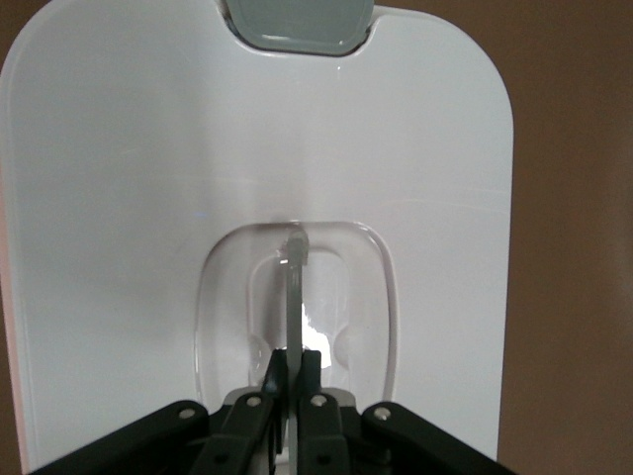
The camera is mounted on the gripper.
Guess how far the point at <40, 325> is from the lens. Report lengths in m. Round it. Digits only.
=> 0.16
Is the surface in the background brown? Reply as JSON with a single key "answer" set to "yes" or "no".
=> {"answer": "yes"}
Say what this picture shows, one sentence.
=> A black gripper is over a white plastic lid with rounded corners, with a grey strip running up from between its fingers over a recess in the lid.
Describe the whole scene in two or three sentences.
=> A white, glossy plastic lid with rounded corners fills most of the view, with a grey-green tab at its top edge and a rounded recess lower down. Black gripper fingers reach in from the bottom, with a narrow grey strip between them extending over the recess. A plain brown surface is visible around the lid, and there's a pinkish strip along its left edge.
